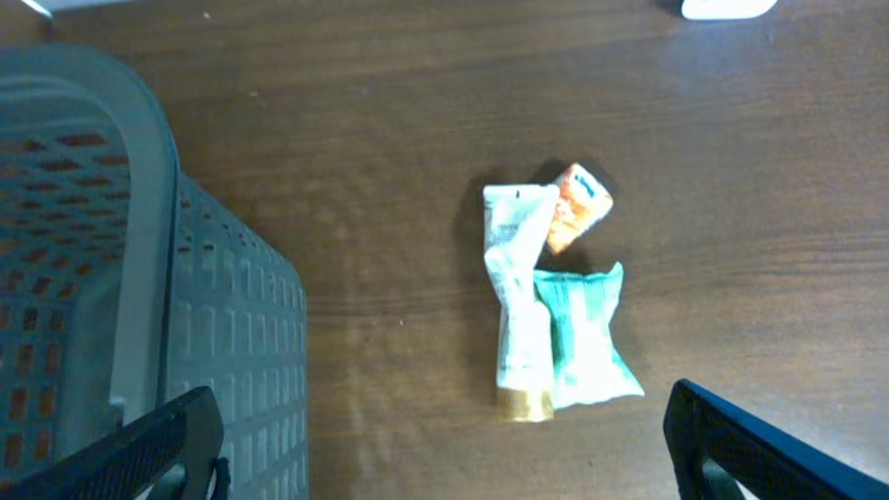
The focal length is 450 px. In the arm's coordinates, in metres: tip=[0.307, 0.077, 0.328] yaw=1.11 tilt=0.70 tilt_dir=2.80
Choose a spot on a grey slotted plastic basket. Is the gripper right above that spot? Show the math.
Grey slotted plastic basket: at (153, 299)
Where the gripper would land: (480, 372)
Error right in the picture ≈ -0.114 m
Error up in the picture ≈ 0.032 m
Picture right, in the arm's axes = (cos(yaw), sin(yaw)) = (cos(1.11), sin(1.11)) = (0.445, 0.896)
Picture up, in the arm's axes = (-sin(yaw), cos(yaw)) = (-0.896, 0.445)
Move = error right × picture right + error up × picture up = -0.114 × (0.445, 0.896) + 0.032 × (-0.896, 0.445) = (-0.079, -0.088) m
Goal = tip + move = (0.307, 0.077) + (-0.079, -0.088) = (0.228, -0.011) m
Distance to move = √((-0.079)² + (-0.088)²) = 0.118 m
Lined up (within 0.02 m)? 0.118 ≥ 0.02, so no
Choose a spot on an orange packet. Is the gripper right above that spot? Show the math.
Orange packet: at (585, 203)
Where the gripper would land: (480, 372)
Error right in the picture ≈ 0.099 m
Error up in the picture ≈ 0.153 m
Picture right, in the arm's axes = (cos(yaw), sin(yaw)) = (cos(1.11), sin(1.11)) = (0.445, 0.896)
Picture up, in the arm's axes = (-sin(yaw), cos(yaw)) = (-0.896, 0.445)
Move = error right × picture right + error up × picture up = 0.099 × (0.445, 0.896) + 0.153 × (-0.896, 0.445) = (-0.093, 0.157) m
Goal = tip + move = (0.307, 0.077) + (-0.093, 0.157) = (0.214, 0.234) m
Distance to move = √((-0.093)² + 0.157²) = 0.182 m
Lined up (within 0.02 m)? 0.182 ≥ 0.02, so no
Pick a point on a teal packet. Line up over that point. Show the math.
Teal packet: at (581, 297)
Where the gripper would land: (480, 372)
Error right in the picture ≈ 0.087 m
Error up in the picture ≈ 0.063 m
Picture right, in the arm's axes = (cos(yaw), sin(yaw)) = (cos(1.11), sin(1.11)) = (0.445, 0.896)
Picture up, in the arm's axes = (-sin(yaw), cos(yaw)) = (-0.896, 0.445)
Move = error right × picture right + error up × picture up = 0.087 × (0.445, 0.896) + 0.063 × (-0.896, 0.445) = (-0.018, 0.106) m
Goal = tip + move = (0.307, 0.077) + (-0.018, 0.106) = (0.289, 0.183) m
Distance to move = √((-0.018)² + 0.106²) = 0.108 m
Lined up before the move (within 0.02 m)? 0.108 ≥ 0.02, so no
